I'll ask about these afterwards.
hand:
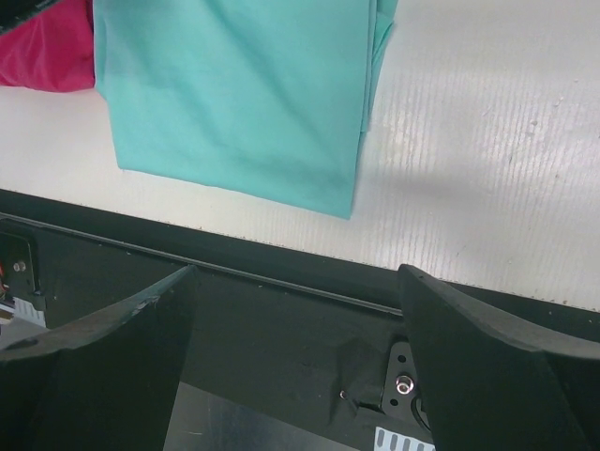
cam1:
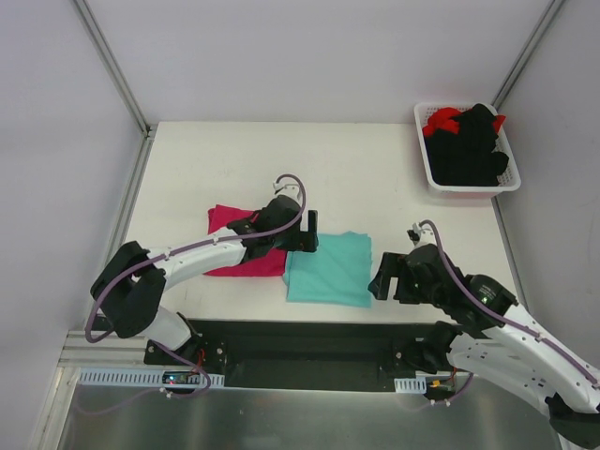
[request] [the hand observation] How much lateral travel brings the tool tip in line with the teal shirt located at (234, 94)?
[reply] left by 47 millimeters
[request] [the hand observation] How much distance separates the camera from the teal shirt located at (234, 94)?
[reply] ~264 millimeters
